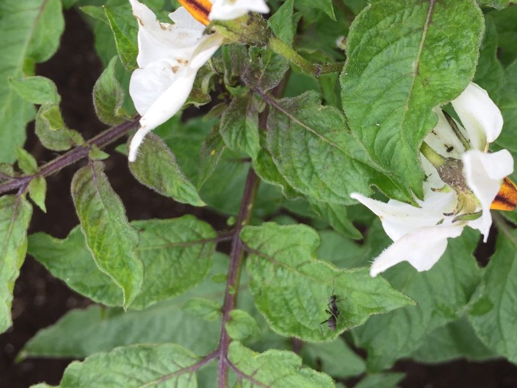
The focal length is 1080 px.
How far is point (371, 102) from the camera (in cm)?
13.9
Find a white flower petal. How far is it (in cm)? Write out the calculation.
Location: (417, 248)
Edges: (370, 270), (463, 228)
Span in pixels = sqrt((463 - 370)^2 + (270 - 228)^2) = 102 px
Physical span ≈ 1.2 cm
Distance = focal length * physical span / span in pixels = 1080 * 1.2 / 102 = 12.7 cm
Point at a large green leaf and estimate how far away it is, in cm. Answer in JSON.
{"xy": [407, 67], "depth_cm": 13.9}
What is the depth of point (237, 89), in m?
0.156
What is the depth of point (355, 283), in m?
0.159
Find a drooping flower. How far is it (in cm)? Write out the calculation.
Location: (450, 185)
Edges: (376, 274), (497, 107)
Span in pixels = sqrt((497 - 376)^2 + (274 - 107)^2) = 206 px
Physical span ≈ 2.6 cm
Distance = focal length * physical span / span in pixels = 1080 * 2.6 / 206 = 13.6 cm
